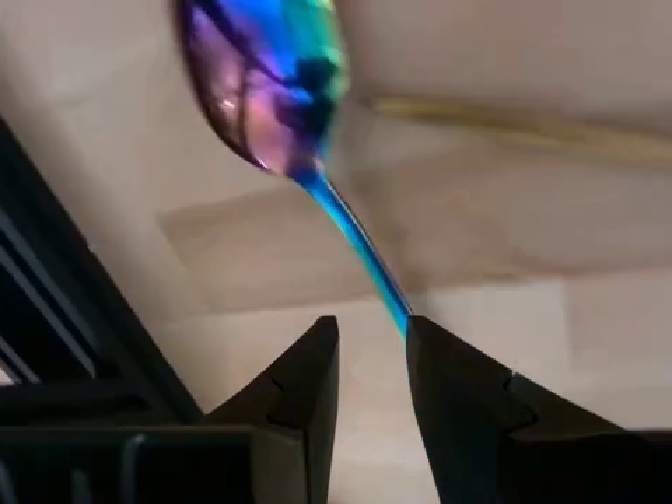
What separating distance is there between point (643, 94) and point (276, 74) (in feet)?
0.280

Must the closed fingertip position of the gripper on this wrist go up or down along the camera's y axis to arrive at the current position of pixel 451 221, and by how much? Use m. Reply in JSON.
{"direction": "up", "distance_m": 0.028}

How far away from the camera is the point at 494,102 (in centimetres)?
11.1

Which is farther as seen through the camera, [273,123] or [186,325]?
[186,325]

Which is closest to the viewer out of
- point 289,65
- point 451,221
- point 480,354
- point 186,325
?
point 480,354

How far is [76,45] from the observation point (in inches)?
5.24

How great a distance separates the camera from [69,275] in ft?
0.570

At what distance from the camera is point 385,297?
14.7 centimetres

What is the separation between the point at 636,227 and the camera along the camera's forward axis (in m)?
0.118

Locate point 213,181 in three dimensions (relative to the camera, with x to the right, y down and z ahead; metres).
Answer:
(-0.039, -0.023, 0.146)

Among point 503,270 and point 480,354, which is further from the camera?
point 503,270

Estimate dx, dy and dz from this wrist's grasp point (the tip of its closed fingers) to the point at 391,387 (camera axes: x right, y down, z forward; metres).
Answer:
(0.011, 0.033, 0.066)

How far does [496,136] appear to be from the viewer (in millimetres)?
115

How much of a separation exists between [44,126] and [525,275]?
0.163 metres

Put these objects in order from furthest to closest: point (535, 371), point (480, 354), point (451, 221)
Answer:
1. point (535, 371)
2. point (451, 221)
3. point (480, 354)

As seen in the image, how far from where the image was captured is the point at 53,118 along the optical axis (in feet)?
0.490

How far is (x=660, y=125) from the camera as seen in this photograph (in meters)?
0.104

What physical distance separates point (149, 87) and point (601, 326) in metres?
0.153

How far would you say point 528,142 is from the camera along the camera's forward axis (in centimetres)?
11.4

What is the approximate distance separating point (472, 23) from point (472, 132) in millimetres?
25

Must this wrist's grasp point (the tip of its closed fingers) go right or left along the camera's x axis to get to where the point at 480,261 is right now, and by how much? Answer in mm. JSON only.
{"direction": "right", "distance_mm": 33}

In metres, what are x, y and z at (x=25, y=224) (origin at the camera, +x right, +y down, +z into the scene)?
(-0.114, -0.010, 0.165)

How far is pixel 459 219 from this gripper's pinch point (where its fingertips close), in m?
0.043

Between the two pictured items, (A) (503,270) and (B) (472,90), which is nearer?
(B) (472,90)

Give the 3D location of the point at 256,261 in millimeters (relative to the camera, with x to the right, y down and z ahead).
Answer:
(-28, 3, 159)

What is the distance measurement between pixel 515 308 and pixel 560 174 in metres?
0.045

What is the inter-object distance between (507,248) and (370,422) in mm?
99
